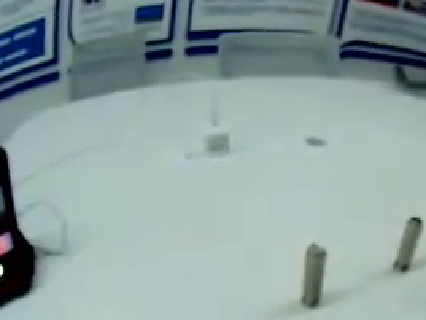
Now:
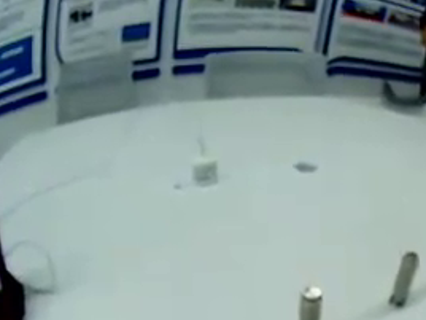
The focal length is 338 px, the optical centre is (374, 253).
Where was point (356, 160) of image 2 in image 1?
[366, 136]
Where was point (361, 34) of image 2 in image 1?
[375, 19]
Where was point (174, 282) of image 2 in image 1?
[182, 242]
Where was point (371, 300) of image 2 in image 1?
[375, 262]
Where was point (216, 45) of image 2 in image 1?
[230, 27]
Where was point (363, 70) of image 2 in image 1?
[376, 55]
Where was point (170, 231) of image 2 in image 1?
[181, 197]
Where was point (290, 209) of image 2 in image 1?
[299, 179]
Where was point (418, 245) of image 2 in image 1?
[422, 211]
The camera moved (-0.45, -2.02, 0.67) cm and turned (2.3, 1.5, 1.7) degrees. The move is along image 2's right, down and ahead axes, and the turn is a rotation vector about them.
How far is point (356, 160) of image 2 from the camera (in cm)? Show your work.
Same point in image 1: (366, 136)
Lens distortion: too large to triangulate
Depth by eye ≈ 60.7 cm
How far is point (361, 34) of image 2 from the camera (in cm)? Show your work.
Same point in image 1: (375, 19)
Lens distortion: too large to triangulate
Depth by eye ≈ 205.6 cm
